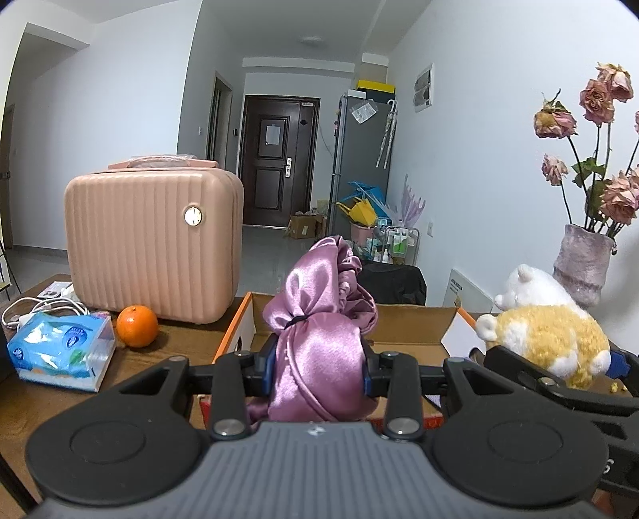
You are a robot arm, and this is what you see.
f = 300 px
Question: Depth comparison between the surface at (546, 137) and the surface at (275, 363): which is farther?
Answer: the surface at (546, 137)

Question: distance camera the surface at (264, 56)
Answer: 3550 mm

Question: What's the camera's distance to the surface at (400, 125)?
Answer: 2501 mm

Question: Please determine how far apart the surface at (546, 137) and the surface at (149, 296) are.
Answer: 623 mm

